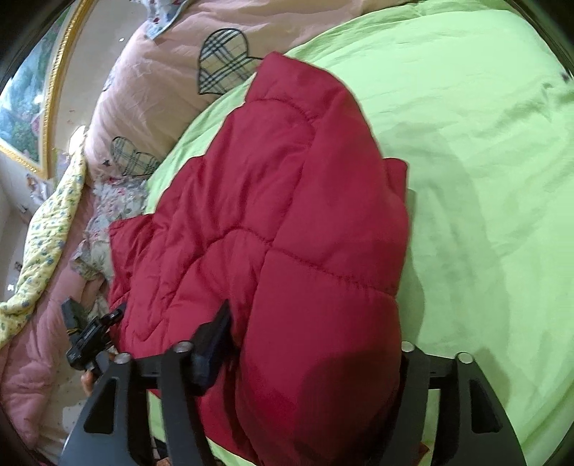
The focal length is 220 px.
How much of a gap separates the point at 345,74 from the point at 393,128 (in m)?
0.154

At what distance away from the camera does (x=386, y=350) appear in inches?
2.51

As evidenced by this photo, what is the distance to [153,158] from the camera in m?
0.581

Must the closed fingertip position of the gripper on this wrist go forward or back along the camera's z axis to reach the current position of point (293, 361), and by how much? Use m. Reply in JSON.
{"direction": "back", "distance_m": 0.060}

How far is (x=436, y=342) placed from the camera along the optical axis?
0.345ft

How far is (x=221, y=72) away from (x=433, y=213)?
51.1cm

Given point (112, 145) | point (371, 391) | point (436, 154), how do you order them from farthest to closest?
point (112, 145), point (436, 154), point (371, 391)

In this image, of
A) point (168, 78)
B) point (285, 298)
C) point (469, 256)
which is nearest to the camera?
point (285, 298)

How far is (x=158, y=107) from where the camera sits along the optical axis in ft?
1.378

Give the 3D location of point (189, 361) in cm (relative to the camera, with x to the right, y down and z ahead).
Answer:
(-3.6, 4.3, 6.5)

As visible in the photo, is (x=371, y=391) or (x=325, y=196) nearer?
(x=371, y=391)

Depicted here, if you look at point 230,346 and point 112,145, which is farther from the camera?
point 112,145

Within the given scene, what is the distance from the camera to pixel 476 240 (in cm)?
10.6

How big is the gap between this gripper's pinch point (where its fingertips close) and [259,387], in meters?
0.061

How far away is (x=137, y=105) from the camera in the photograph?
394 millimetres

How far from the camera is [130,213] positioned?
0.630 meters

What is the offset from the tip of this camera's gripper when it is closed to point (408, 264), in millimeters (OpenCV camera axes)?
(81, -22, 8)

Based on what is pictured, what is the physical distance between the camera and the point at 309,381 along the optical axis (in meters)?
0.064

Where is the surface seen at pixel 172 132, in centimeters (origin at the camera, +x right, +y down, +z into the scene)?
(-33.3, -31.2, 50.4)

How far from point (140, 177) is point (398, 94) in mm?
819

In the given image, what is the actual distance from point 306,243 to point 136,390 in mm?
87

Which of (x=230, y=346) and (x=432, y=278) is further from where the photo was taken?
(x=432, y=278)

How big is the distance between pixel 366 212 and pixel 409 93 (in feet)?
0.677

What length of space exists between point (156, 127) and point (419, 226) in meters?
0.658

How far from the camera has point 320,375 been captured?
6.3cm

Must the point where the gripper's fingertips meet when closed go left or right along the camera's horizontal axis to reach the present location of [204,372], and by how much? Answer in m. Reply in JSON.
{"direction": "left", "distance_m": 0.031}

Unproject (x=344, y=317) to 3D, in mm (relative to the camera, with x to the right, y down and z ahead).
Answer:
(18, 25, 69)
